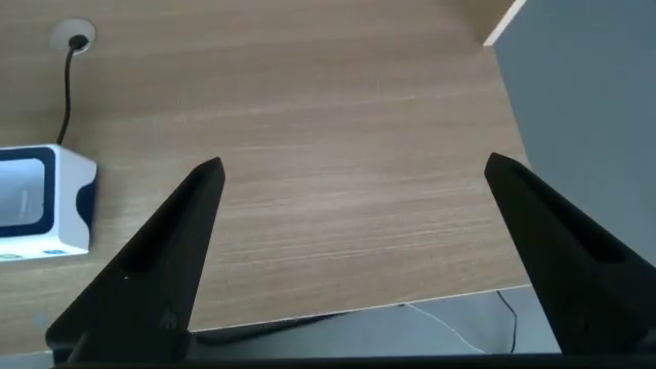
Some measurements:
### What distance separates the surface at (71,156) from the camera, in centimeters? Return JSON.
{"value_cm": 37.4}

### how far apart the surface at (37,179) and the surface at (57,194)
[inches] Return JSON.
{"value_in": 1.1}

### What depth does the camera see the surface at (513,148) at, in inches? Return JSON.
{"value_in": 18.0}

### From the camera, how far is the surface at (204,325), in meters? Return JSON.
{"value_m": 0.378}

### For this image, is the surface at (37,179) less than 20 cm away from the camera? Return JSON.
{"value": false}

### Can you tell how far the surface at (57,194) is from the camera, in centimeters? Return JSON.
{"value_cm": 34.9}

